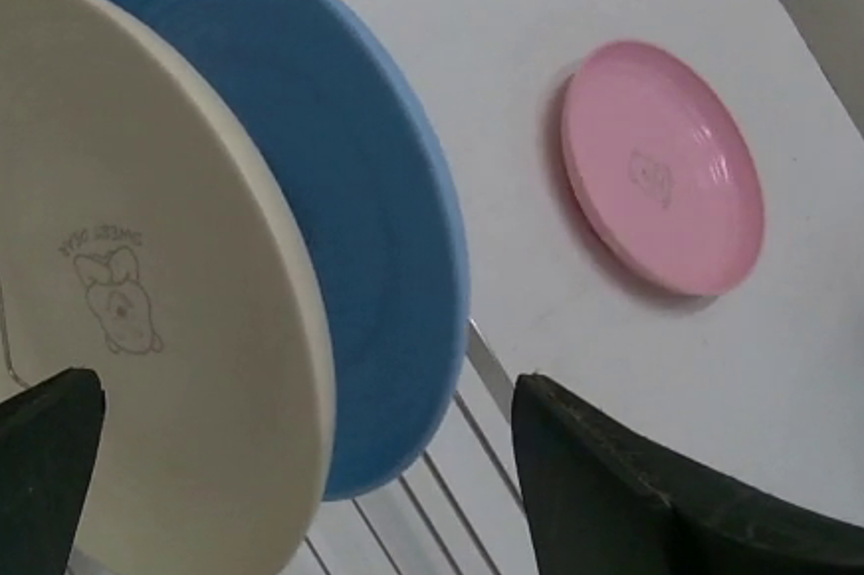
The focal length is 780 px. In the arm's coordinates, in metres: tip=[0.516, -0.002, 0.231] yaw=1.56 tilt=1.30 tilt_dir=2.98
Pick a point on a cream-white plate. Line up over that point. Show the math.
Cream-white plate: at (48, 137)
Going straight down, the gripper lands at: (147, 472)
Offset right in the image ≈ -0.047 m
Offset up in the image ≈ 0.083 m
Image right, in the arm's axes = (cos(yaw), sin(yaw)) = (cos(1.56), sin(1.56)) = (0.011, 1.000)
Image up, in the arm's axes = (-sin(yaw), cos(yaw)) = (-1.000, 0.011)
Move = offset right × image right + offset up × image up = -0.047 × (0.011, 1.000) + 0.083 × (-1.000, 0.011) = (-0.084, -0.046) m
New position = tip + move = (0.516, -0.002) + (-0.084, -0.046) = (0.432, -0.048) m
Length of the move = √((-0.084)² + (-0.046)²) = 0.096 m
Lined up before the move (within 0.02 m)? 0.096 ≥ 0.02, so no
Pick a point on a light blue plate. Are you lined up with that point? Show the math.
Light blue plate: at (325, 102)
Going straight down, the gripper lands at: (147, 472)
Offset right in the image ≈ 0.020 m
Offset up in the image ≈ 0.092 m
Image right, in the arm's axes = (cos(yaw), sin(yaw)) = (cos(1.56), sin(1.56)) = (0.011, 1.000)
Image up, in the arm's axes = (-sin(yaw), cos(yaw)) = (-1.000, 0.011)
Move = offset right × image right + offset up × image up = 0.020 × (0.011, 1.000) + 0.092 × (-1.000, 0.011) = (-0.092, 0.021) m
New position = tip + move = (0.516, -0.002) + (-0.092, 0.021) = (0.424, 0.019) m
Length of the move = √((-0.092)² + 0.021²) = 0.094 m
Lined up (within 0.02 m)? 0.094 ≥ 0.02, so no
